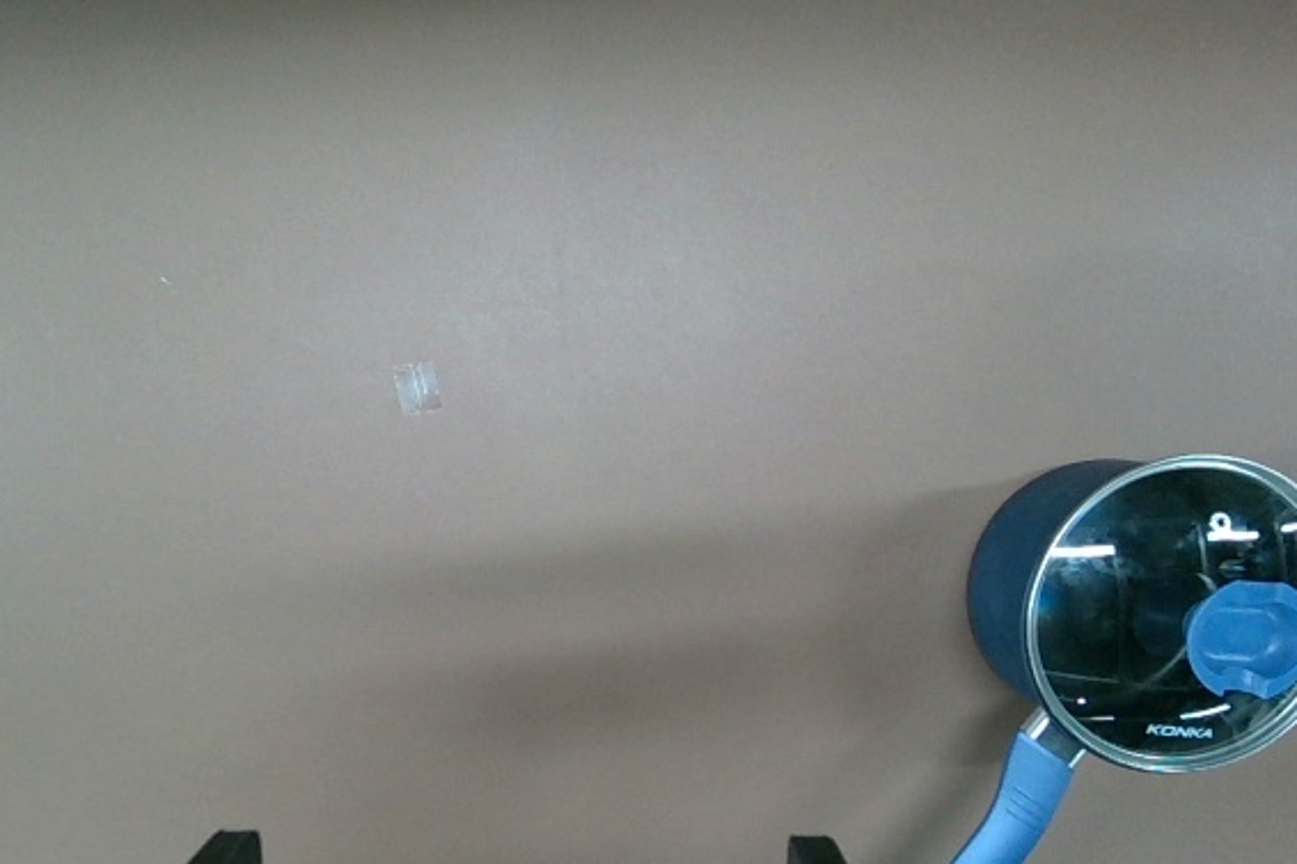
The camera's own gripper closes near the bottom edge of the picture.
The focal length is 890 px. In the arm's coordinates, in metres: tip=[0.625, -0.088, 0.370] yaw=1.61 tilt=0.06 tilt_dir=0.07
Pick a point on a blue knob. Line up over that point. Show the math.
Blue knob: at (1252, 626)
Going straight down, the gripper lands at: (566, 527)
Offset right in the picture ≈ 0.328 m
Offset up in the picture ≈ -0.034 m
Picture right, in the arm's axes = (cos(yaw), sin(yaw)) = (cos(1.61), sin(1.61)) = (-0.039, 0.999)
Picture up, in the arm's axes = (-sin(yaw), cos(yaw)) = (-0.999, -0.039)
Move = offset right × picture right + offset up × picture up = 0.328 × (-0.039, 0.999) + (-0.034) × (-0.999, -0.039) = (0.021, 0.329) m
Target = tip + move = (0.625, -0.088) + (0.021, 0.329) = (0.646, 0.241) m
Distance to move = √(0.021² + 0.329²) = 0.330 m
Lined up before the move (within 0.02 m)? 0.330 ≥ 0.02, so no
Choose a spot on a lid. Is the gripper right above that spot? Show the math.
Lid: at (1165, 608)
Going straight down, the gripper lands at: (566, 527)
Offset right in the picture ≈ 0.312 m
Offset up in the picture ≈ -0.034 m
Picture right, in the arm's axes = (cos(yaw), sin(yaw)) = (cos(1.61), sin(1.61)) = (-0.039, 0.999)
Picture up, in the arm's axes = (-sin(yaw), cos(yaw)) = (-0.999, -0.039)
Move = offset right × picture right + offset up × picture up = 0.312 × (-0.039, 0.999) + (-0.034) × (-0.999, -0.039) = (0.022, 0.313) m
Target = tip + move = (0.625, -0.088) + (0.022, 0.313) = (0.647, 0.225) m
Distance to move = √(0.022² + 0.313²) = 0.314 m
Lined up (within 0.02 m)? 0.314 ≥ 0.02, so no
